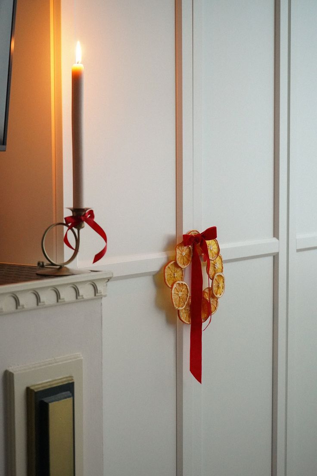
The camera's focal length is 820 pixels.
Does the camera see the red velvet ribbon at (198, 296) at a greater distance than the white candle at (77, 127)? yes
Find the distance between the brass candlestick holder at (63, 266) and the camera. (in feet) Use a full sentence. Relative to the camera, the brass candlestick holder at (63, 266) sits at a depth of 4.2 feet.
Can you estimate how far the brass candlestick holder at (63, 266) is from the dried orange slice wreath at (183, 286)? (in feet) Use a full sentence. The direct distance between the dried orange slice wreath at (183, 286) and the brass candlestick holder at (63, 266) works out to 1.4 feet.
how far away is the dried orange slice wreath at (183, 286) from the camera in this shot
(in feet) Use a full sentence. Seen from the camera, the dried orange slice wreath at (183, 286) lies at a depth of 5.4 feet.
